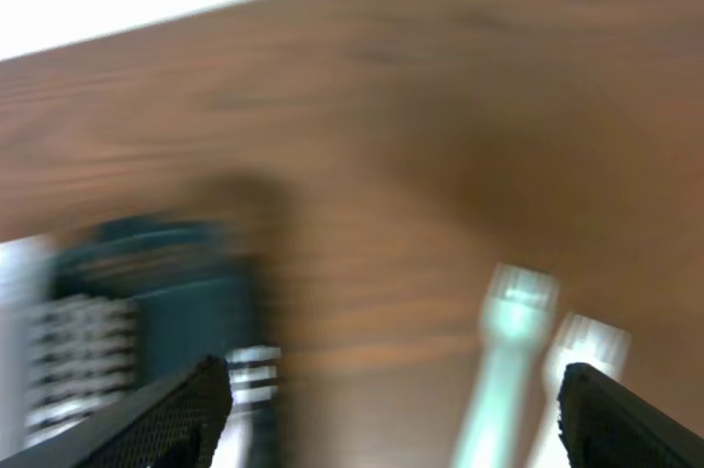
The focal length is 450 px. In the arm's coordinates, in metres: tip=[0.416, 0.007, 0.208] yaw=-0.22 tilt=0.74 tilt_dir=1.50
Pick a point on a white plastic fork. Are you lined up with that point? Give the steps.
White plastic fork: pixel (522, 294)
Where the gripper would land if lowered straight down: (435, 376)
Gap right in the picture ≈ 0.062 m
Gap up in the picture ≈ 0.055 m
Picture right, in the arm's axes = (cos(yaw), sin(yaw)) = (cos(-0.22), sin(-0.22)) = (0.976, -0.218)
Picture up, in the arm's axes = (-sin(yaw), cos(yaw)) = (0.218, 0.976)
Move = gap right × picture right + gap up × picture up = 0.062 × (0.976, -0.218) + 0.055 × (0.218, 0.976) = (0.073, 0.040) m
New position = tip + move = (0.416, 0.007) + (0.073, 0.040) = (0.489, 0.047) m
Distance to move = √(0.073² + 0.040²) = 0.083 m
Lined up (within 0.02 m)? 0.083 ≥ 0.02, so no
